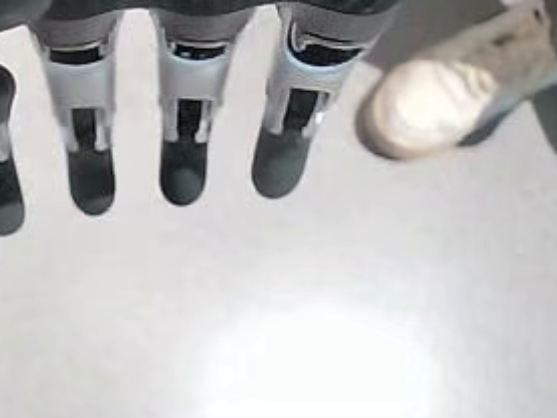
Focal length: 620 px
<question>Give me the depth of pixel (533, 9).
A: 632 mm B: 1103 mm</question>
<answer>A: 632 mm</answer>
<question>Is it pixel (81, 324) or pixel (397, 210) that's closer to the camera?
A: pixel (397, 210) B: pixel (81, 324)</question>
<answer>B: pixel (81, 324)</answer>
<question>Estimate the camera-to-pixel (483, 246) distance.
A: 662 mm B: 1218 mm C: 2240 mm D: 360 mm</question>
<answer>A: 662 mm</answer>
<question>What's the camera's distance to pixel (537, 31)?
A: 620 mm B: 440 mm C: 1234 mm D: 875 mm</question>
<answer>A: 620 mm</answer>
